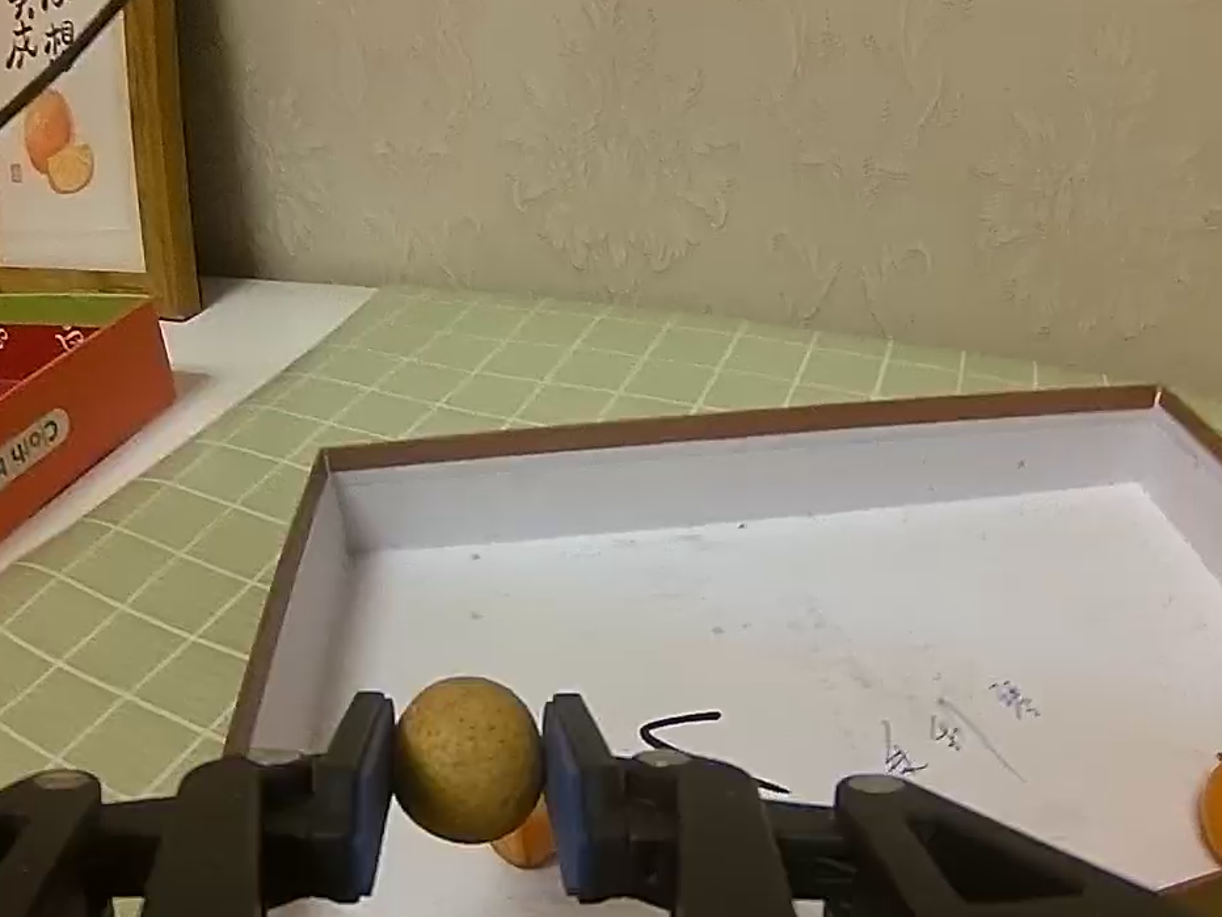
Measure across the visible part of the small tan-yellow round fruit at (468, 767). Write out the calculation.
Actual size ≈ 2.5 cm
Endpoints: (468, 677), (468, 844)
Size in the image = 844 - 677 = 167 px
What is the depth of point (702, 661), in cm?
29.0
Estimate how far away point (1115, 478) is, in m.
0.332
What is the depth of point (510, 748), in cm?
13.5
